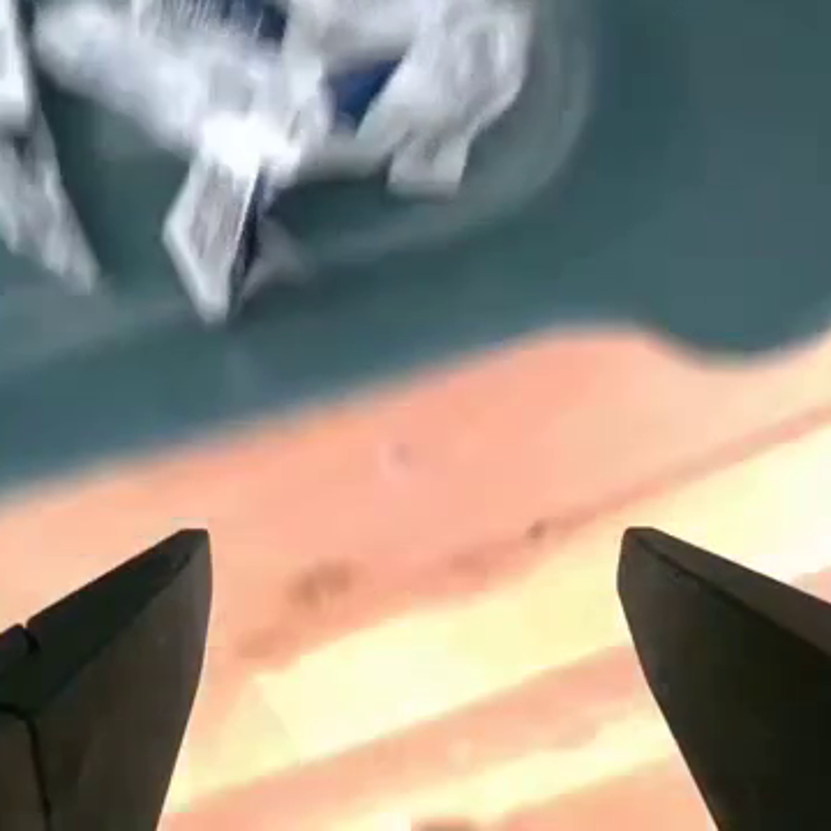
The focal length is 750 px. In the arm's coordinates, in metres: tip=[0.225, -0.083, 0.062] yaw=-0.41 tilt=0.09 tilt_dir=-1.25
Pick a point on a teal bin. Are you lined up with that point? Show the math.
Teal bin: pixel (707, 208)
Where the gripper would land: (370, 385)
Gap right in the image: about 0.072 m
Gap up in the image: about 0.040 m
Image right, in the arm's axes = (cos(yaw), sin(yaw)) = (cos(-0.41), sin(-0.41)) = (0.917, -0.399)
Image up, in the arm's axes = (-sin(yaw), cos(yaw)) = (0.399, 0.917)
Move = gap right * image right + gap up * image up = 0.072 * (0.917, -0.399) + 0.040 * (0.399, 0.917) = (0.082, 0.008) m
Goal = tip + move = (0.225, -0.083) + (0.082, 0.008) = (0.307, -0.075) m
Length of the move = sqrt(0.082^2 + 0.008^2) = 0.082 m
Lined up (within 0.02 m)? 0.082 >= 0.02, so no
